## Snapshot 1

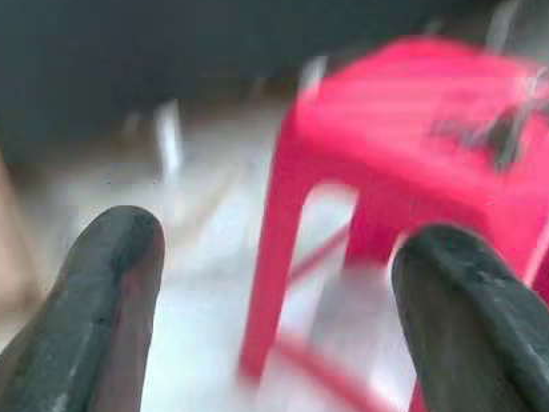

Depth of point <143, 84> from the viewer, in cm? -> Around 93.5 centimeters
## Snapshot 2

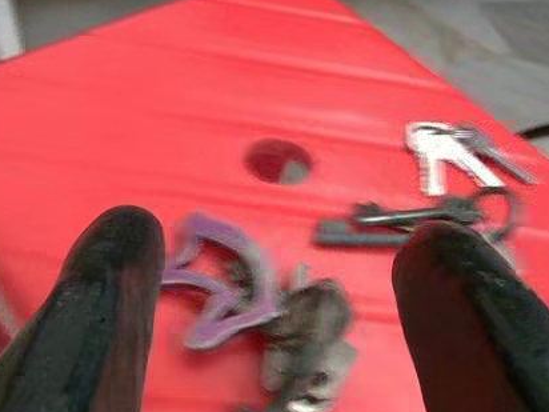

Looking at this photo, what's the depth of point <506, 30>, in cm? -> Around 119.3 centimeters
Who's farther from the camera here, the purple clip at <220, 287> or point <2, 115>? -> Point <2, 115>
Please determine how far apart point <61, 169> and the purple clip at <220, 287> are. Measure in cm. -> Around 9.4 centimeters
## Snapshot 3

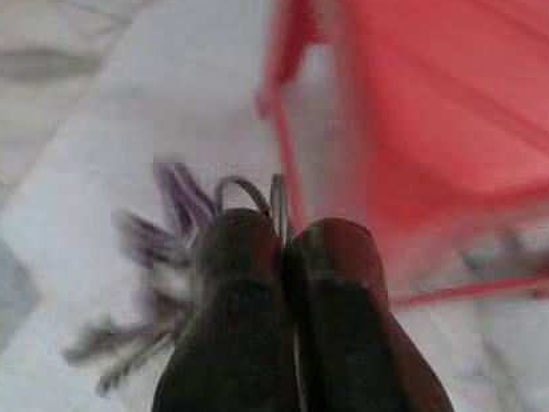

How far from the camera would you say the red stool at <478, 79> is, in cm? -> Around 25.8 centimeters
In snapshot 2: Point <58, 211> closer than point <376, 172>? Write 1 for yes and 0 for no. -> 1
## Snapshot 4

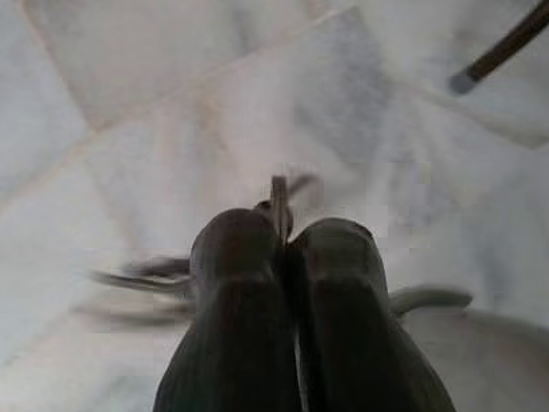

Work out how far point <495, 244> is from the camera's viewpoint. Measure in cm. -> Around 64.6 centimeters
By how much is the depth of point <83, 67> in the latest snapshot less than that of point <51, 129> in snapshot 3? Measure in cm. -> 14.1 centimeters
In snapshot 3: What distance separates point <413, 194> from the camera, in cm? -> Around 25.1 centimeters
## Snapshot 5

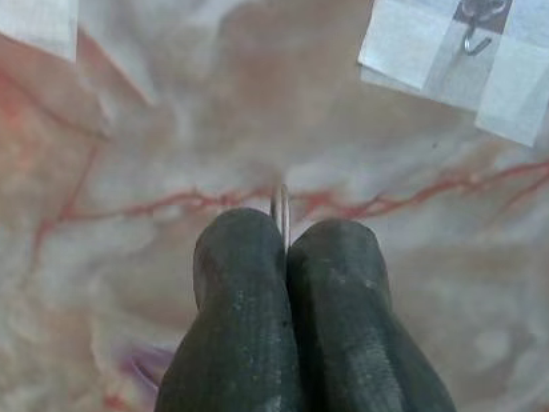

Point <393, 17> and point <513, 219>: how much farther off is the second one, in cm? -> Around 4.9 centimeters
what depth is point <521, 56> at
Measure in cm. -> Around 24.9 centimeters
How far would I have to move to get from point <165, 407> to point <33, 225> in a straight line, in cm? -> Around 20.5 centimeters
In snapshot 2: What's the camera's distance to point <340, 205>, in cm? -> Around 24.9 centimeters
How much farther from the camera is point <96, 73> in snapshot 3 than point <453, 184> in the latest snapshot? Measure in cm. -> 50.8 centimeters
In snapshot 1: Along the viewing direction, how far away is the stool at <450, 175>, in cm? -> Around 45.3 centimeters
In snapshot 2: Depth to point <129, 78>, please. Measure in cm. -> Around 27.3 centimeters
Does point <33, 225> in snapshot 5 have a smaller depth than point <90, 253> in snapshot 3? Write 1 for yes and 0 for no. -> 1
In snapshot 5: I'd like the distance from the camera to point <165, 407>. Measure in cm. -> Around 6.2 centimeters
